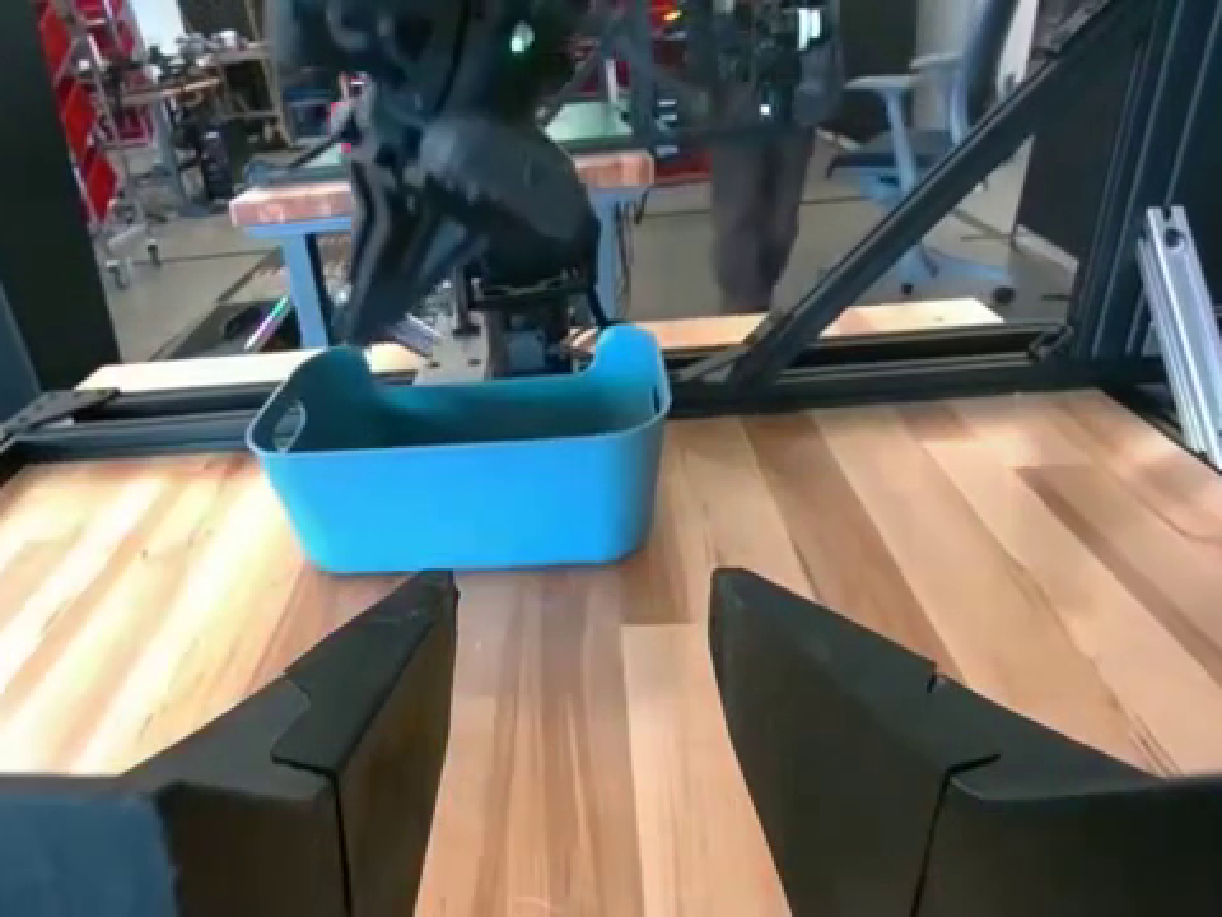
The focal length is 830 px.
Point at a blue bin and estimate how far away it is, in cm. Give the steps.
Position in the image: (490, 475)
Edges: (265, 473), (661, 441)
Size in the image = √((661 - 265)² + (473 - 441)²) = 397 px
True size ≈ 18.3 cm
Depth = focal length · true size / size in the image = 830 · 18.3 / 397 = 38.3 cm
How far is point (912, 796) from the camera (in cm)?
6.3
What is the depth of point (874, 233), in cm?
48.1
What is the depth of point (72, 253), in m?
2.97
